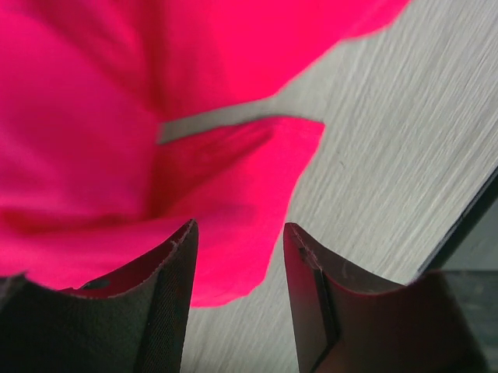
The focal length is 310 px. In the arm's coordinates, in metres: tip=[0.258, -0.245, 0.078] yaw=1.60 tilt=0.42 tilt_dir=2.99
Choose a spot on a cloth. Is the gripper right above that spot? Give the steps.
Cloth: pixel (96, 71)
Where the gripper would land: (237, 184)
Error right in the picture: about -0.067 m
Error up in the picture: about 0.068 m
Picture right, in the arm's axes = (cos(yaw), sin(yaw)) = (cos(1.60), sin(1.60)) = (-0.029, 1.000)
Picture up, in the arm's axes = (-sin(yaw), cos(yaw)) = (-1.000, -0.029)
Move = error right * picture right + error up * picture up = -0.067 * (-0.029, 1.000) + 0.068 * (-1.000, -0.029) = (-0.066, -0.069) m
New position = tip + move = (0.258, -0.245) + (-0.066, -0.069) = (0.192, -0.314) m
Length of the move = sqrt((-0.066)^2 + (-0.069)^2) = 0.095 m
Lined up (within 0.02 m)? 0.095 >= 0.02, so no
